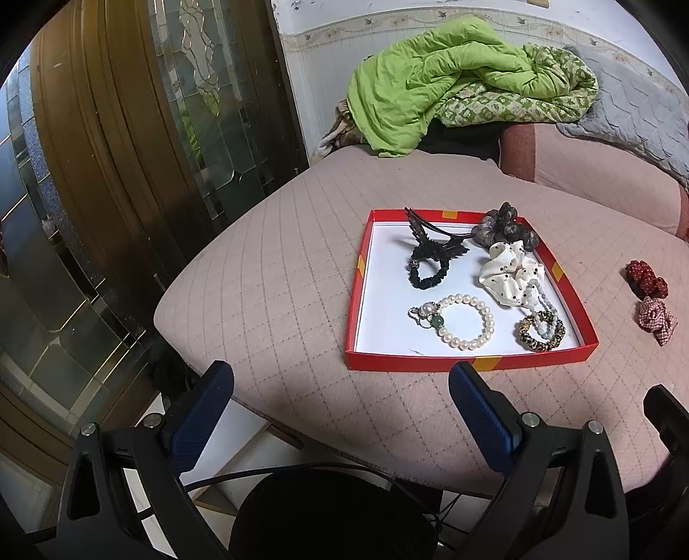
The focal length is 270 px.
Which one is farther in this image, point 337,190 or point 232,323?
point 337,190

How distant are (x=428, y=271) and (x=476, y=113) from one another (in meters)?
0.576

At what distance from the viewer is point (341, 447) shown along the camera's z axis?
20.9 centimetres

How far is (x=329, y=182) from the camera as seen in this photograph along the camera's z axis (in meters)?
0.602

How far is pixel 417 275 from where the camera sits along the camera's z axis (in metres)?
0.300

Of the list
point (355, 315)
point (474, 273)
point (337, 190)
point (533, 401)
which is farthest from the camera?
point (337, 190)

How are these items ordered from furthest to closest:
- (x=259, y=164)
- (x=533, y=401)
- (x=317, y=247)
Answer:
(x=259, y=164)
(x=317, y=247)
(x=533, y=401)

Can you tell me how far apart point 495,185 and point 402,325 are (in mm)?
471

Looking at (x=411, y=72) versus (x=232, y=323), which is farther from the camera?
(x=411, y=72)

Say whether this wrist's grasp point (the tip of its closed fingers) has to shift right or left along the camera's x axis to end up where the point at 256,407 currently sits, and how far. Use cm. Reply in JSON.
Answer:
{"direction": "left", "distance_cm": 9.2}

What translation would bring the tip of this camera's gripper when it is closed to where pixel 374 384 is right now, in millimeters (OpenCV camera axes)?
(30, 52, 98)

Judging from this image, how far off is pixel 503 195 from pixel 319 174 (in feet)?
1.501

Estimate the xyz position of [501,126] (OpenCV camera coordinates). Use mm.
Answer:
(451, -457, 541)

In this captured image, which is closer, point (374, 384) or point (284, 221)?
point (374, 384)

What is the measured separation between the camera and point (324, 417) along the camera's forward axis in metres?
0.221

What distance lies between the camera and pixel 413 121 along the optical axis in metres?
0.609

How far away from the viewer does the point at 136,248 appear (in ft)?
1.938

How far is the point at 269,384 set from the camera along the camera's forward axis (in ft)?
0.826

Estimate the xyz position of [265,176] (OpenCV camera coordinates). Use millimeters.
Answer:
(-314, -453, 979)

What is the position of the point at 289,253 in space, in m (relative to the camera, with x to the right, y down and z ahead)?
(-0.079, -0.051, 0.391)

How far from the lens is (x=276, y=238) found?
0.435 meters

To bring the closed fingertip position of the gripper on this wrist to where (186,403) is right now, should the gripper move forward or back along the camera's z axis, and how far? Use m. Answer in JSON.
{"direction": "back", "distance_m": 0.058}

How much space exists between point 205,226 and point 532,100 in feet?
3.579

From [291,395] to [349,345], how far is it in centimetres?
7.8

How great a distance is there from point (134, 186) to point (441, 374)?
0.821m

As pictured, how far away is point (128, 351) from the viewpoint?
24.14 inches

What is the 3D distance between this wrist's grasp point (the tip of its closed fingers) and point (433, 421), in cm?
12.7
